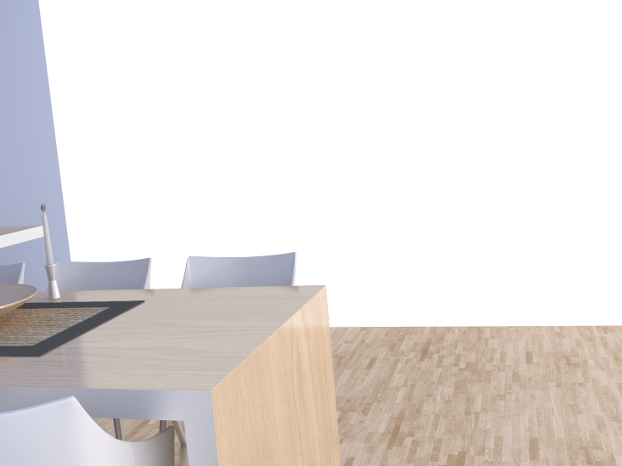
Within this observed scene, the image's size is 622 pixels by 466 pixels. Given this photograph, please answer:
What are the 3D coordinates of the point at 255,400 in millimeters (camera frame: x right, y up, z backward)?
(-134, -401, -1807)

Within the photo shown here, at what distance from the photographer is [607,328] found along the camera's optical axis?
425cm

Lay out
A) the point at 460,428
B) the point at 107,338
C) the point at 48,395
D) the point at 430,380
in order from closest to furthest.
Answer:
the point at 48,395, the point at 107,338, the point at 460,428, the point at 430,380

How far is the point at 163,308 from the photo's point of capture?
235 centimetres

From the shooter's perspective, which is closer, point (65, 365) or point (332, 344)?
point (65, 365)

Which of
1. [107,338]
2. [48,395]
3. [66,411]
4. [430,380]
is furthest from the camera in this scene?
[430,380]

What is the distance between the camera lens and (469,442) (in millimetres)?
2909

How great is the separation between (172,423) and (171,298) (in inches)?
30.8

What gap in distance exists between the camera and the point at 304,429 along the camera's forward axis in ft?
7.21

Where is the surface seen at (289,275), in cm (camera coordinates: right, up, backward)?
(-8, -16, -279)

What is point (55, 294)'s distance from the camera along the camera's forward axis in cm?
264

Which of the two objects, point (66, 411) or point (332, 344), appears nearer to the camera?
point (66, 411)

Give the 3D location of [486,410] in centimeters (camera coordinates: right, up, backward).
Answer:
(74, -75, -321)

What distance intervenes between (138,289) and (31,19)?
2912mm

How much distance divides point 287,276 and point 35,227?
1.88 meters

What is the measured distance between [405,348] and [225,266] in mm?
1599

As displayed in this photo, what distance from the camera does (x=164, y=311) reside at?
2307 mm

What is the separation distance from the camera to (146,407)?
1.60 metres

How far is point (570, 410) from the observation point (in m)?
3.15

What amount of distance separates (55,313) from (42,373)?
2.16ft

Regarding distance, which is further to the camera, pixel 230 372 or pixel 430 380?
pixel 430 380

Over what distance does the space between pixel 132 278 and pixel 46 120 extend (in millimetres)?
2387

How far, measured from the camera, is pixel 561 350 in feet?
12.8
